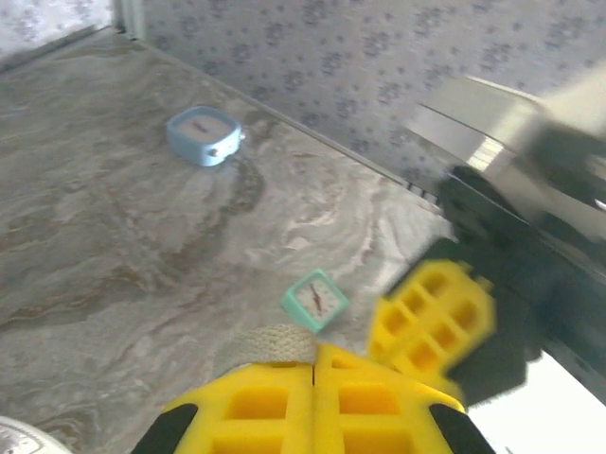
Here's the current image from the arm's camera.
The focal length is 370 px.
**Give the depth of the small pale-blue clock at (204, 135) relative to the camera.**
roughly 21.2 in

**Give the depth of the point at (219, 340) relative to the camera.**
roughly 16.4 in

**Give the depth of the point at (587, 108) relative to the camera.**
roughly 3.5 in

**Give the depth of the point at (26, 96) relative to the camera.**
roughly 21.2 in

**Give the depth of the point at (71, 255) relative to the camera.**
roughly 16.7 in

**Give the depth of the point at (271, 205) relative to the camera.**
roughly 21.8 in

